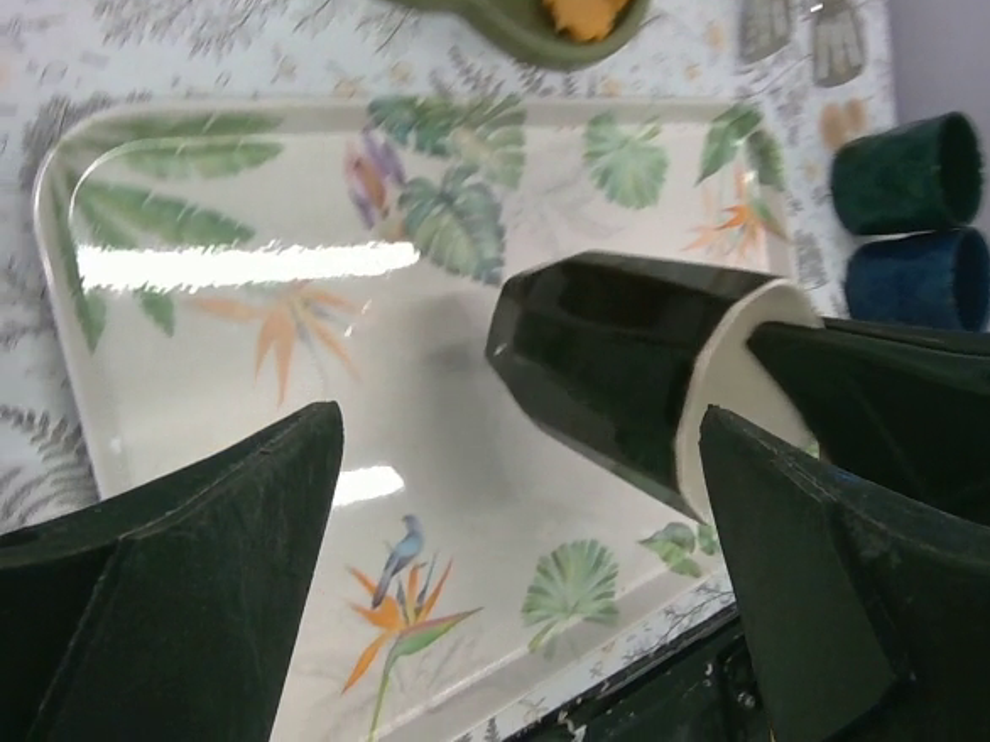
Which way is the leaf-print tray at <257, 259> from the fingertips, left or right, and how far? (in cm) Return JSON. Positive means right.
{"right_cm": -11.5}
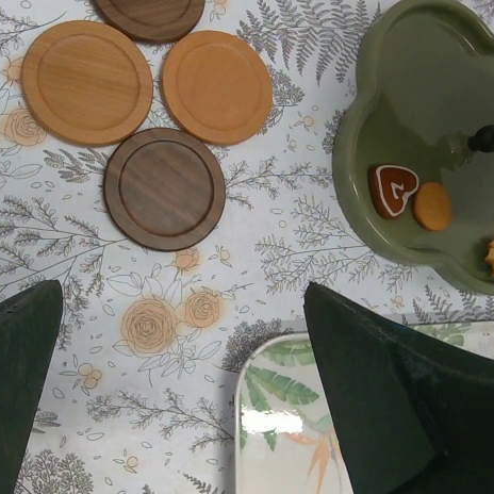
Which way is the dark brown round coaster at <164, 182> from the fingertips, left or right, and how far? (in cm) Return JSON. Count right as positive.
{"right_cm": -1.6}
